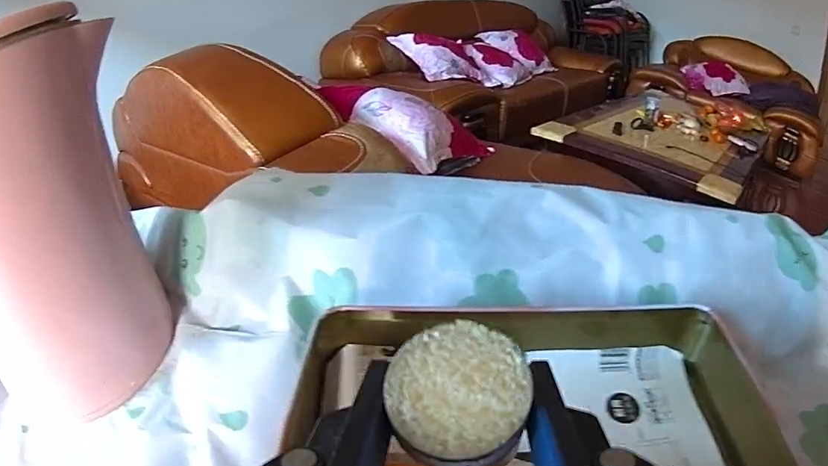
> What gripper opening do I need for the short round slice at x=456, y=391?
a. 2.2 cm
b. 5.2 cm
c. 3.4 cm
c
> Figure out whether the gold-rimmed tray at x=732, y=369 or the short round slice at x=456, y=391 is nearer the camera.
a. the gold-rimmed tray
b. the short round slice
b
